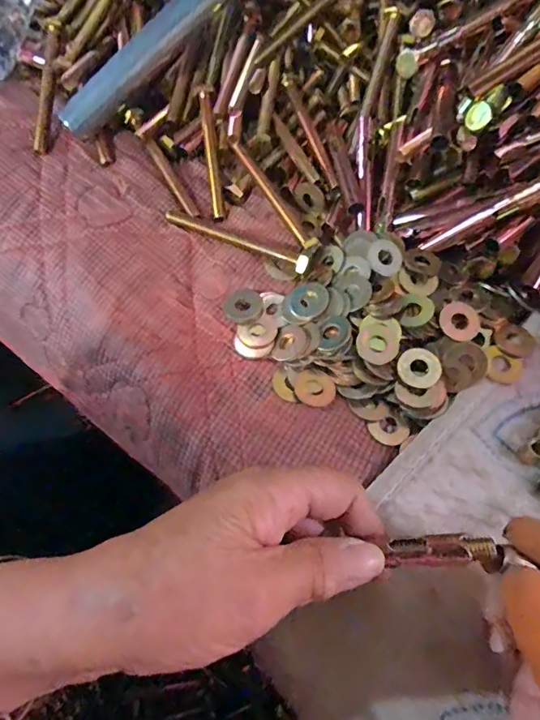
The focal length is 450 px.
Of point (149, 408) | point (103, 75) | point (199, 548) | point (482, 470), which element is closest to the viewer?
point (199, 548)

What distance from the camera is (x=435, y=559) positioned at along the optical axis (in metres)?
0.180

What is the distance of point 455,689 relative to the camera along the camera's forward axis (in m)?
0.205

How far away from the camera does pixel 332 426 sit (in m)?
0.259

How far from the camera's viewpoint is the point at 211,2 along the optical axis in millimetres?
306

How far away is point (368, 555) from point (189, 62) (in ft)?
1.182

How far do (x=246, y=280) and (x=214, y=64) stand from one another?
0.184m

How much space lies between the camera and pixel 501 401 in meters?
0.261

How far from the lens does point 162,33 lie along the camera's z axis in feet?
0.999

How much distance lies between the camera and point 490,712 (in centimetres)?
20.2

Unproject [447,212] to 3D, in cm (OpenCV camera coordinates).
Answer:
(11.9, -9.8, 30.1)

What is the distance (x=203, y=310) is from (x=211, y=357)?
34mm

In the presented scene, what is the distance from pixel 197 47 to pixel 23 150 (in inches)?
5.99

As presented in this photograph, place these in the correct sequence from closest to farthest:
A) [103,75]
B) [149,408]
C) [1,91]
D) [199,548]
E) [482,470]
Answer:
[199,548], [482,470], [149,408], [103,75], [1,91]

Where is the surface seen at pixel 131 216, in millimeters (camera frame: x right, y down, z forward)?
(-96, -99, 312)

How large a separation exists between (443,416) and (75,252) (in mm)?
257

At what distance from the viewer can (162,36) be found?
30.5cm

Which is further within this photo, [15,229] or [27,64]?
[27,64]

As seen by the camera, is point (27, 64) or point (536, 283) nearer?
point (536, 283)

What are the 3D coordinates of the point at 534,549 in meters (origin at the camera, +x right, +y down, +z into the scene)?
(0.102, 0.073, 0.175)

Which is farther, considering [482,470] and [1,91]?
[1,91]

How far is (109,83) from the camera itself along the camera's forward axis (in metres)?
0.309

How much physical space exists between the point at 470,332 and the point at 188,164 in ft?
0.767
